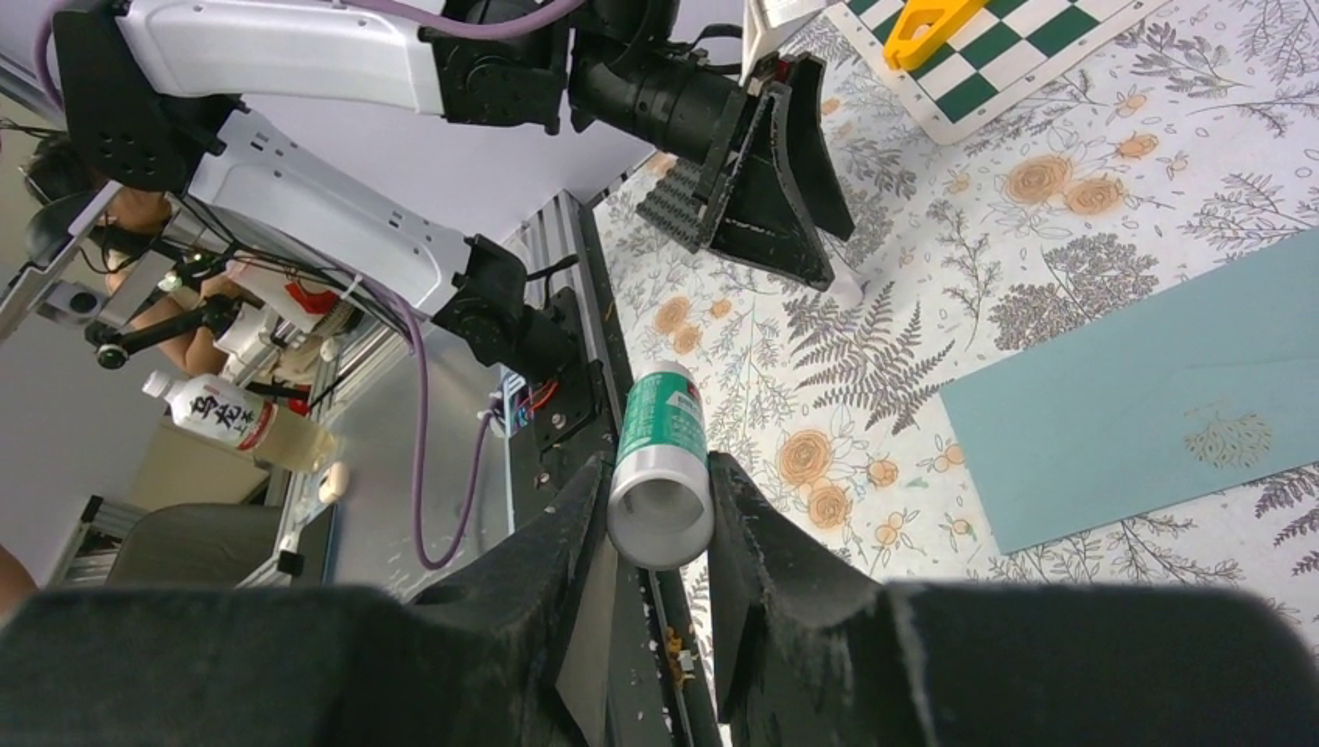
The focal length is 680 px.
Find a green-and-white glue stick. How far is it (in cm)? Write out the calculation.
Pixel: (660, 452)
Edge pixels: (615, 466), (706, 466)
Size in pixels = 706 - 615 = 91 px
Actual size ≈ 1.7 cm
Distance = focal length × actual size / size in pixels = 680 × 1.7 / 91 = 12.7 cm
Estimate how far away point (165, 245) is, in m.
0.806
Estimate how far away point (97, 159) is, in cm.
43.5
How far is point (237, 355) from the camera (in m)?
1.401
